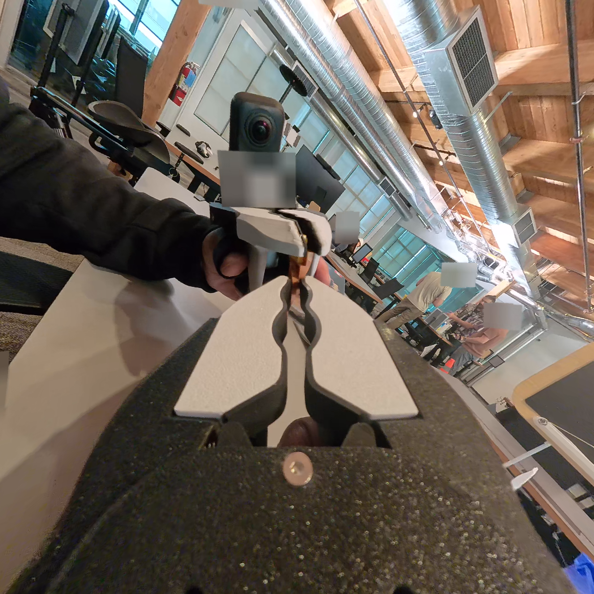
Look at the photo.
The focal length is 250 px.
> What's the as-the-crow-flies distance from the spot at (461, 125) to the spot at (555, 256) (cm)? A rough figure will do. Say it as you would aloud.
three hundred sixty-six centimetres
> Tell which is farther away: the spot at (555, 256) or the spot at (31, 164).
the spot at (555, 256)
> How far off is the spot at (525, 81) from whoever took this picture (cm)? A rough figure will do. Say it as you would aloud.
two hundred thirty-seven centimetres
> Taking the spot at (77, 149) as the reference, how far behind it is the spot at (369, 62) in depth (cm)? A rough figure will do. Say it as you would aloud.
four hundred twelve centimetres
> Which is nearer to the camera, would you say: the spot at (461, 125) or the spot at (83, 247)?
the spot at (83, 247)
